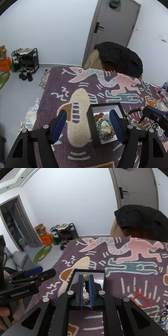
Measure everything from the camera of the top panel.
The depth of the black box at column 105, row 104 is 9.1 in.
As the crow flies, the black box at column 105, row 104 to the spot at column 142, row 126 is 8.5 in.
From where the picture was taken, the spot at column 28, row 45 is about 49.3 in away.
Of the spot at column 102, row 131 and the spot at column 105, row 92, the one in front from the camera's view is the spot at column 102, row 131.
